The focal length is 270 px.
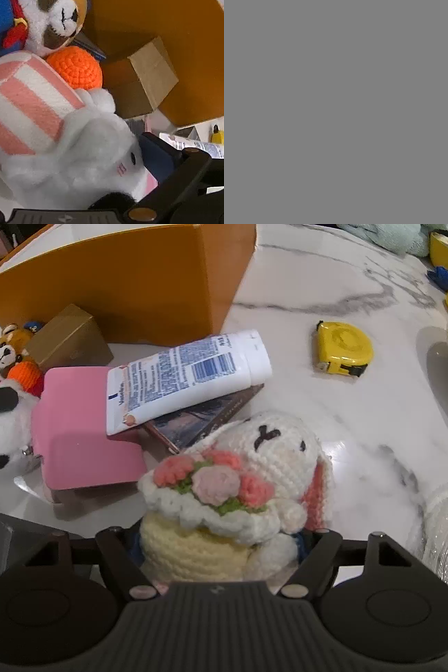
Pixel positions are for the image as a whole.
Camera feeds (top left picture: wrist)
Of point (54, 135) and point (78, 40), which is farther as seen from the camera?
point (78, 40)

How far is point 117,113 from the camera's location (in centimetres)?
20.2

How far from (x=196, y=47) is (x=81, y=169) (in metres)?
0.16

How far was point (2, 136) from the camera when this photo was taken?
109 millimetres

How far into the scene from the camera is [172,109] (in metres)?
0.29

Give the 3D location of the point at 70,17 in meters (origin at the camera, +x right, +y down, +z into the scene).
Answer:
(-0.025, -0.058, 0.157)

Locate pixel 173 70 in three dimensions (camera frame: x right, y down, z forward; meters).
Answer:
(0.053, -0.034, 0.223)

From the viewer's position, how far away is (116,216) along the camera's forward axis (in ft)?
0.21

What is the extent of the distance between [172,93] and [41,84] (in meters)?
0.18

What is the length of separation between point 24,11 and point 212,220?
0.464 ft

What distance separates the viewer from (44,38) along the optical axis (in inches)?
6.12

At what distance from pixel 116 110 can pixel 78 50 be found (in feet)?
0.18

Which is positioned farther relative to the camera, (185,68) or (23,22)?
(185,68)

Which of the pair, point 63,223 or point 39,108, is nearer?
point 63,223

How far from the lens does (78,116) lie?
12.1 centimetres

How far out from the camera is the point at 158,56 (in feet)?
0.68

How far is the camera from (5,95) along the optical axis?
0.363 feet
